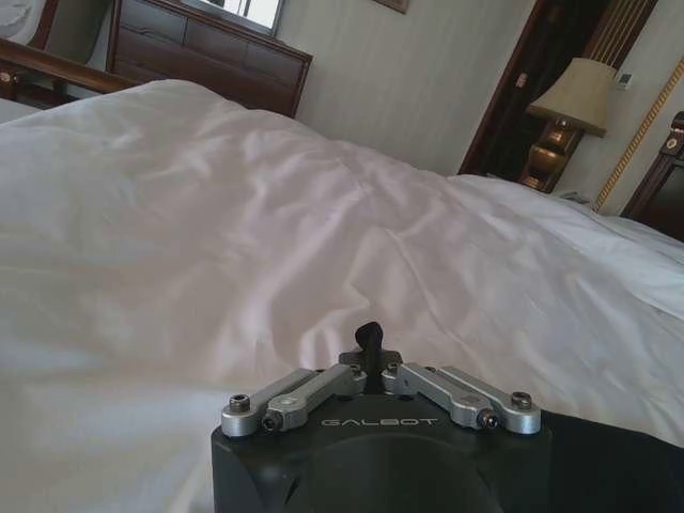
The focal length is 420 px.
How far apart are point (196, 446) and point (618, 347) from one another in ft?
1.836

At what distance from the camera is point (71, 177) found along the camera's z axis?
1.206 ft

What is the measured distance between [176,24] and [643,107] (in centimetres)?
259.7

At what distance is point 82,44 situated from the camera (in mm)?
2503

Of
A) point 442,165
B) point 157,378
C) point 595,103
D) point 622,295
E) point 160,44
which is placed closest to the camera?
point 157,378

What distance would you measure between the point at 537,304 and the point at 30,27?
269.5cm

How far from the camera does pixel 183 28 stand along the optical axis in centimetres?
244.6

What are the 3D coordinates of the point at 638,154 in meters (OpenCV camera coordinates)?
(1.488, -0.546, 2.115)

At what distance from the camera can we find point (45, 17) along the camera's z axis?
2.095m

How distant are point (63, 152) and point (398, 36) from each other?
3.243 meters

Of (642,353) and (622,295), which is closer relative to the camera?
(642,353)

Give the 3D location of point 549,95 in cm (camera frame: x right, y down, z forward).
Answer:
(110.8, -89.9, 225.7)

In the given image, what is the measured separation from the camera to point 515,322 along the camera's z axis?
482 mm

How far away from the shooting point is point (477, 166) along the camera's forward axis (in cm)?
356.9

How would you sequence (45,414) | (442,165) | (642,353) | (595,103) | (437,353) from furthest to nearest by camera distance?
(442,165)
(595,103)
(642,353)
(437,353)
(45,414)

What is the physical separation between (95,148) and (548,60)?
11.872 ft

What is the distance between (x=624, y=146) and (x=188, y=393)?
2.605 metres

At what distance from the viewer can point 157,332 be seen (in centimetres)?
26.5

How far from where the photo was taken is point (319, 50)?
3.086 meters

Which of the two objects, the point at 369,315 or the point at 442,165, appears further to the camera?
the point at 442,165

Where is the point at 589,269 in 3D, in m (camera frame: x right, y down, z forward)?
(0.500, 0.015, 0.856)

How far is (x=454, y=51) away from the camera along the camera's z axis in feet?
10.735

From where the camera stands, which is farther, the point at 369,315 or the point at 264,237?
the point at 264,237
